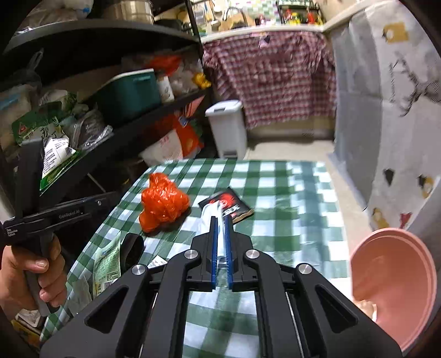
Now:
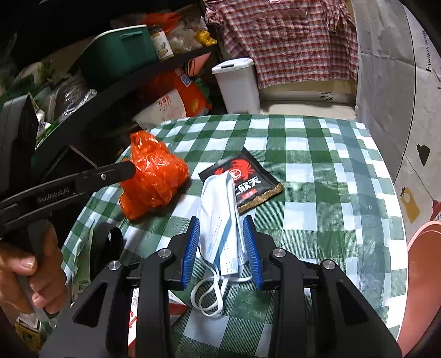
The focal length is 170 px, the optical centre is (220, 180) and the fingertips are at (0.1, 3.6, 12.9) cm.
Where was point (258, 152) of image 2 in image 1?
[239, 188]
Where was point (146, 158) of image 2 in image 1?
[162, 188]
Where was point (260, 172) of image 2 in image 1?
[239, 202]
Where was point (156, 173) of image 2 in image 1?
[168, 198]
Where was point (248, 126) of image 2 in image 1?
[233, 169]
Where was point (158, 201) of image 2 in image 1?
[167, 217]
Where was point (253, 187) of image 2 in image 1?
[234, 211]
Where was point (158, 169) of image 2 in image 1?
[170, 196]
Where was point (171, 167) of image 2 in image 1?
[177, 196]
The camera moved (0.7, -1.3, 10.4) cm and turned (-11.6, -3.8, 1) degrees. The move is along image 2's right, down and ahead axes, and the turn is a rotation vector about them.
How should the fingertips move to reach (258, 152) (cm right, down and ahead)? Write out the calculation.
In image 1: (239, 188)
Lens distortion: small
Without the rotation = (239, 188) rotated by (11.6, 3.8, -1) degrees = (251, 153)
Shift in x = 251 - 258 = -7 px, too small to triangulate
Depth ~ 22.3 cm
Right of the camera ~ 5.2 cm
Down from the camera ~ -3.8 cm
Offset = (right, down, depth) - fingertips = (5.2, -3.8, 22.3) - (0.1, 3.6, 12.9) = (5.1, -7.4, 9.4) cm
Between the fingers? no
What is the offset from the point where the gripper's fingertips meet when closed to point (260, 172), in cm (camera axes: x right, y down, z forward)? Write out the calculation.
In image 1: (239, 202)
Lens distortion: small
Without the rotation = (239, 202) rotated by (11.6, 3.8, -1) degrees = (251, 167)
Shift in x = 251 - 260 = -9 px, too small to triangulate
Depth ~ 18.9 cm
Right of the camera = (x - centre x) * depth / focal length = (260 - 220) * 18.9 / 170 = 4.4 cm
Down from the camera = (y - centre y) * depth / focal length = (172 - 180) * 18.9 / 170 = -0.9 cm
Offset = (right, down, depth) - fingertips = (4.4, -0.9, 18.9) - (0.1, 3.6, 12.9) = (4.3, -4.5, 6.0) cm
Between the fingers? no
